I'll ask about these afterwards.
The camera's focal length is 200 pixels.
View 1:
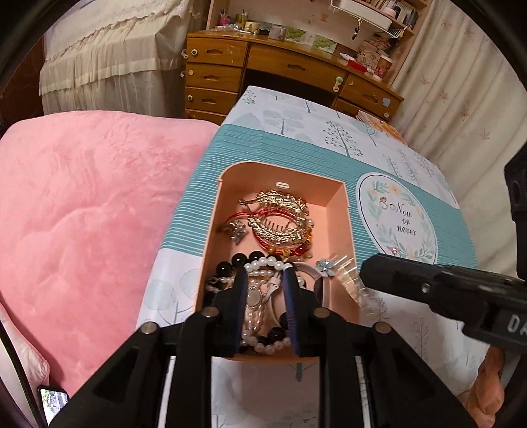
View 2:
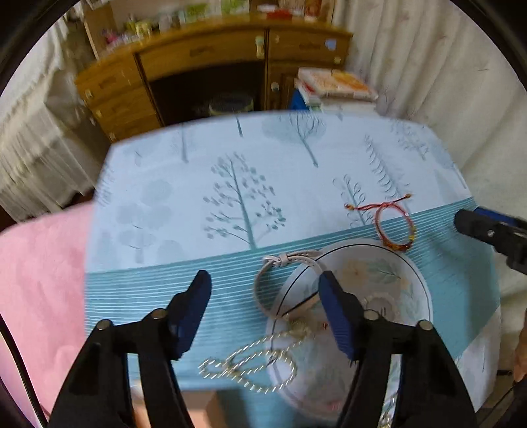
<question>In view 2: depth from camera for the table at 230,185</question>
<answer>22.9 centimetres</answer>
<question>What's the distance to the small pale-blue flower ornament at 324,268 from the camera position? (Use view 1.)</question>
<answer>18.9 centimetres</answer>
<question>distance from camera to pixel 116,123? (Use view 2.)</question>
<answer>69.7 centimetres</answer>
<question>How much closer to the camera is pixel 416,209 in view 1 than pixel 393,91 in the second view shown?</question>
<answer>17.5 centimetres</answer>
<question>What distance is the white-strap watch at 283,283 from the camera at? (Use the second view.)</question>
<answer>18.6 centimetres</answer>
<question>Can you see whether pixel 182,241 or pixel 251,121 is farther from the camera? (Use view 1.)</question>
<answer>Pixel 251,121</answer>
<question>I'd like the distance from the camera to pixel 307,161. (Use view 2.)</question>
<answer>24.4 centimetres</answer>
